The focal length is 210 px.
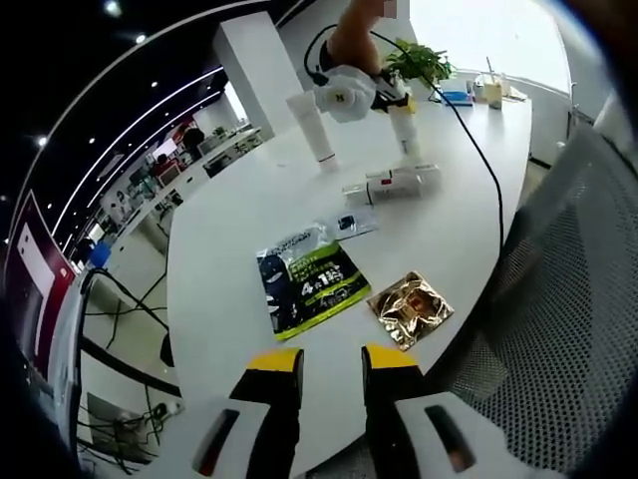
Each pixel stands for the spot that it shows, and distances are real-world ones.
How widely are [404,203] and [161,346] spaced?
4.594 feet

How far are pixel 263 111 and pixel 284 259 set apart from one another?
2.741 metres

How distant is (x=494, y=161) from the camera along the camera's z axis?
0.965 ft

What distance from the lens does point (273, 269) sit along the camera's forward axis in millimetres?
283

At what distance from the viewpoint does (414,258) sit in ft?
0.730

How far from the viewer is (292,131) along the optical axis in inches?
38.96

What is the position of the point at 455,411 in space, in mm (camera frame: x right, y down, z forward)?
(42, 54, 46)

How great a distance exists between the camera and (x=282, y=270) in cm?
27.6

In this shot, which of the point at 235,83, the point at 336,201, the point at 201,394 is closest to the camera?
the point at 201,394

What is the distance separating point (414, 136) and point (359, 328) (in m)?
0.346

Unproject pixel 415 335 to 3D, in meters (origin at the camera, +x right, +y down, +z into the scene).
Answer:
(0.076, 0.074, 0.167)

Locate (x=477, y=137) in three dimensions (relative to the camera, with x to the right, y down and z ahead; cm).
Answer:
(37.7, -29.5, 37.9)

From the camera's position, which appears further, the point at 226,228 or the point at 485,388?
the point at 226,228

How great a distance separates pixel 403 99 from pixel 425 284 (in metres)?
0.284

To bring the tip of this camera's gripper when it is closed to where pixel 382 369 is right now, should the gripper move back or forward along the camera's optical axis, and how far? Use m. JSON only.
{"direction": "back", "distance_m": 0.039}

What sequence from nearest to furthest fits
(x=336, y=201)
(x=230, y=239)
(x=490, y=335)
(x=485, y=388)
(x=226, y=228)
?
(x=485, y=388) → (x=490, y=335) → (x=336, y=201) → (x=230, y=239) → (x=226, y=228)

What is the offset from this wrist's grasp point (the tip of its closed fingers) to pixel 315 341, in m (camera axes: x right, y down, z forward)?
(-0.011, 0.038, 0.073)

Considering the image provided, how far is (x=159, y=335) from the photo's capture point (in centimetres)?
135.7

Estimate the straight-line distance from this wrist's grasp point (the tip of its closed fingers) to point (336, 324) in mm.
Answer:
82

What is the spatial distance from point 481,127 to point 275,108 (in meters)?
2.644

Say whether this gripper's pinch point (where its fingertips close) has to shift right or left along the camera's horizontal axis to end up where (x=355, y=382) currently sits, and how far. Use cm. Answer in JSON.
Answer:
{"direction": "right", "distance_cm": 2.5}

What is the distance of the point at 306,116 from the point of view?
1.144 feet

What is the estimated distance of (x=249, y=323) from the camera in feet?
0.778

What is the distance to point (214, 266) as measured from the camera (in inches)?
13.75

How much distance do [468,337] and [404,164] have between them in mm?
335

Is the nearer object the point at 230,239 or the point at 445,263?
the point at 445,263

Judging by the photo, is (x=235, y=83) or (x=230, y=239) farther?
(x=235, y=83)
